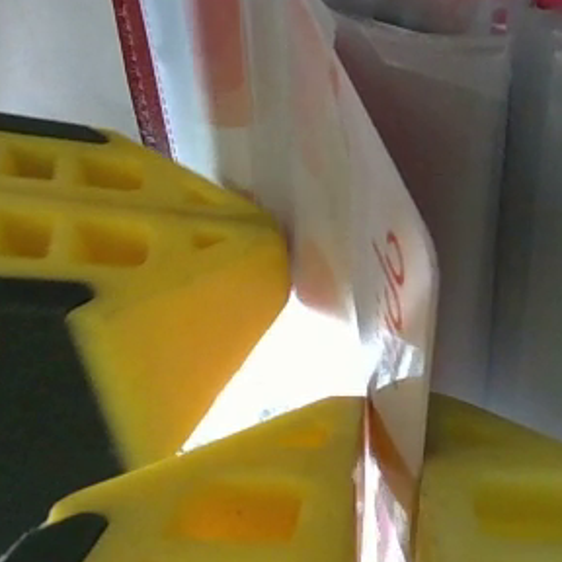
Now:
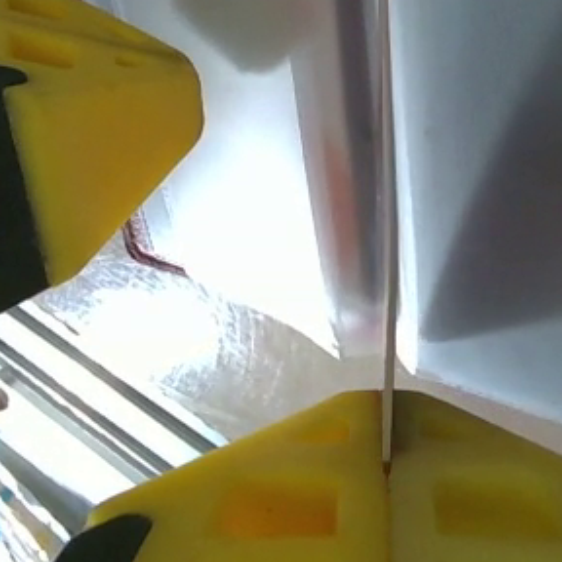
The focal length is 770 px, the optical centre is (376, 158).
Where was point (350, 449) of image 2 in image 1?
on the gripper
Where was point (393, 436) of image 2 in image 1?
on the gripper
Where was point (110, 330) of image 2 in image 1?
hidden
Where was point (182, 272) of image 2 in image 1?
hidden
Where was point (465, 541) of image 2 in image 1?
on the gripper
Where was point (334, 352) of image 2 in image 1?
hidden
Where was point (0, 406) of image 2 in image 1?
hidden
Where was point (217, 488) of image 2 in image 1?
on the gripper
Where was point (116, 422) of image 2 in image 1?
hidden
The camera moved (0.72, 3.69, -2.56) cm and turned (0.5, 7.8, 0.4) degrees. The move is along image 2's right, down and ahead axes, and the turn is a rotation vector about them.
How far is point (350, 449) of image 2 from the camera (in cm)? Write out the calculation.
Same point in image 1: it moves with the camera, so can't triangulate
Depth by eye ≈ 7.5 cm
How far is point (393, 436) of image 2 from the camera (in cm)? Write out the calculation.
Same point in image 1: it moves with the camera, so can't triangulate
Depth by eye ≈ 7.8 cm
